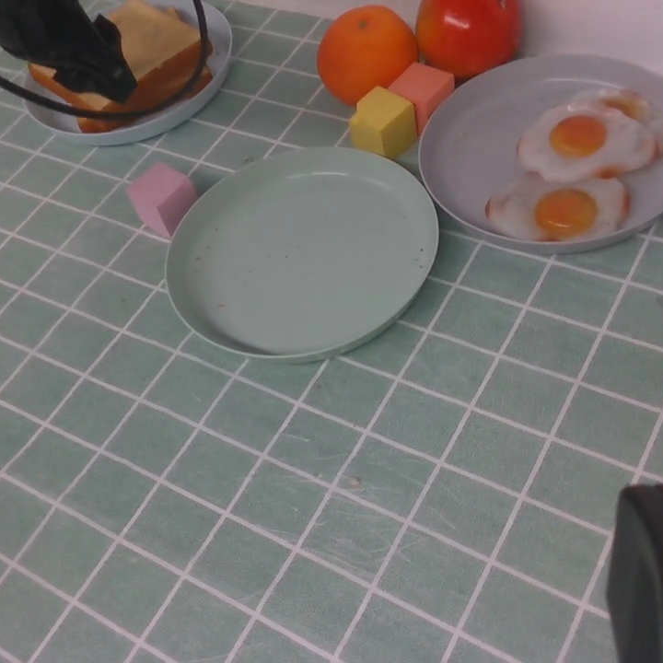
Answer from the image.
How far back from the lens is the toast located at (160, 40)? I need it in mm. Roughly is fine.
741mm

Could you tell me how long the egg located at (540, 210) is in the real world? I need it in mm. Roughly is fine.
93mm

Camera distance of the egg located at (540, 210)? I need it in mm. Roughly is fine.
564mm

